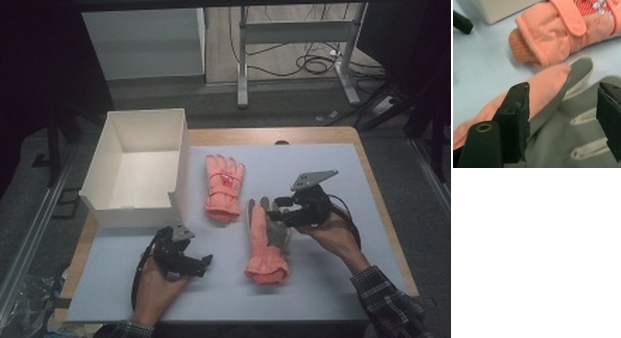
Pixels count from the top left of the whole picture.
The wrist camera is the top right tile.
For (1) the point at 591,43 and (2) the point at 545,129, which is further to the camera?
(1) the point at 591,43

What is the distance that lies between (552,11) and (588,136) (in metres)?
0.140

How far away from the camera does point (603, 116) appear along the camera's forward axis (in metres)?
0.087

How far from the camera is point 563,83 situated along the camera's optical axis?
13.5 centimetres

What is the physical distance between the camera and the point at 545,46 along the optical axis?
19.8 centimetres

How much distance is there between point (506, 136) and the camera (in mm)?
74

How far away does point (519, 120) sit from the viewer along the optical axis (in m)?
0.074

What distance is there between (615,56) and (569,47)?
0.061 metres

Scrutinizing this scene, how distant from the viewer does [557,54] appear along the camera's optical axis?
8.02 inches

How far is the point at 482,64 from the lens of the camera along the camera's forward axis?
0.246 meters

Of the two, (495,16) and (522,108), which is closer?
(522,108)

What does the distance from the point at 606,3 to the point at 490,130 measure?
21.1 centimetres

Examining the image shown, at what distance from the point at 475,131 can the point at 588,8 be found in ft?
0.632

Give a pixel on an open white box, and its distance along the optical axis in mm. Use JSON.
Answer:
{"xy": [507, 0], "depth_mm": 276}

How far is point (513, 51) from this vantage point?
21.8 cm

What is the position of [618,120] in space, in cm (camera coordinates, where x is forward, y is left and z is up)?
(7.2, -3.4, -1.5)

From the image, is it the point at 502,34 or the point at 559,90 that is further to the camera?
the point at 502,34

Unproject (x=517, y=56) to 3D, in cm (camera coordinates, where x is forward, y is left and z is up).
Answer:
(21.8, 2.2, 3.3)
